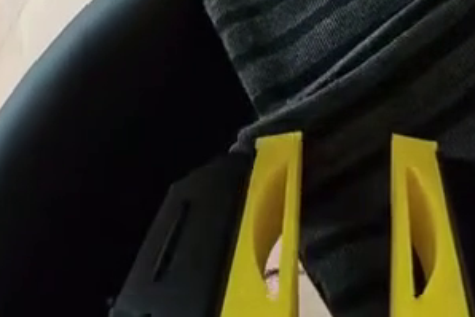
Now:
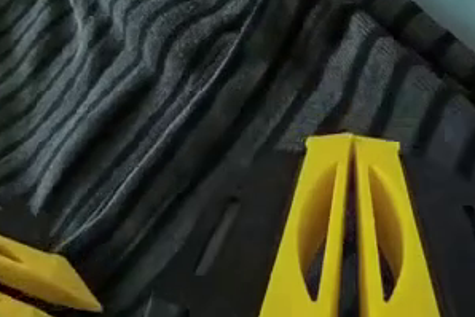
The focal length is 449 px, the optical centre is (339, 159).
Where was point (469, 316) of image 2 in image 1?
on the gripper
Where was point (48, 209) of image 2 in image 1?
out of view
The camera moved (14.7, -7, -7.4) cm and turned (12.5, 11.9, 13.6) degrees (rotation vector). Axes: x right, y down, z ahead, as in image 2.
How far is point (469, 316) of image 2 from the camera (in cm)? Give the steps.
In image 1: it moves with the camera, so can't triangulate
Estimated depth ≈ 7.4 cm
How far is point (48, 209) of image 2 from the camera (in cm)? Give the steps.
In image 1: out of view, so can't triangulate
Estimated depth ≈ 32.7 cm
